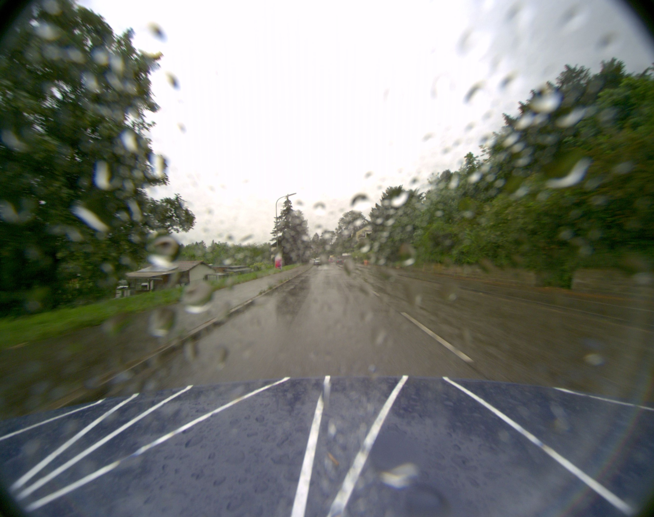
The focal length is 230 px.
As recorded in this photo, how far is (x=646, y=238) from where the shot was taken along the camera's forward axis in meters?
6.65

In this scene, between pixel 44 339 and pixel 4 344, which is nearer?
pixel 4 344

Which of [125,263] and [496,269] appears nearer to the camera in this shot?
[125,263]

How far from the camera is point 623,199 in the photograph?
20.7 feet

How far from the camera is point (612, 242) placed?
7.41 metres

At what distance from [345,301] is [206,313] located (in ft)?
15.5

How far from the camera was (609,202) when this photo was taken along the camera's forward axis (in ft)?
21.7

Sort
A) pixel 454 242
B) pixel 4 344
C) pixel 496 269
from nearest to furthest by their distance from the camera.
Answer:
1. pixel 4 344
2. pixel 496 269
3. pixel 454 242

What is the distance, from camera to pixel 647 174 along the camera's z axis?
19.4ft

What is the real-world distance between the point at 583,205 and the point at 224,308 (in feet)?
40.0

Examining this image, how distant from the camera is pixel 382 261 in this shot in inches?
1466

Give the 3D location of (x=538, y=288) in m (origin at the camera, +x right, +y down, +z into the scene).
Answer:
(9.38, 1.20, 10.26)

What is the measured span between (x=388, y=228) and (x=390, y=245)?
3.54 m

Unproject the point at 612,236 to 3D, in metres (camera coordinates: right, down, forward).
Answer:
(8.94, -0.78, 7.21)

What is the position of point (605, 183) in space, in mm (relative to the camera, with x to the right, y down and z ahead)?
(8277, -2316, 6844)

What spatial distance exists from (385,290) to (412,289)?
148 cm

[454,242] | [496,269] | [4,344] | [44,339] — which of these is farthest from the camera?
[454,242]

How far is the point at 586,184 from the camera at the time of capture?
285 inches

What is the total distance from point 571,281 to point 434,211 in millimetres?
14108

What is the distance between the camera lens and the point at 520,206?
35.1 feet

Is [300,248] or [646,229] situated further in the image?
[300,248]

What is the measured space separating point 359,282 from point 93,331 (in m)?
12.4

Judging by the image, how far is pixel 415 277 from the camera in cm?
1741
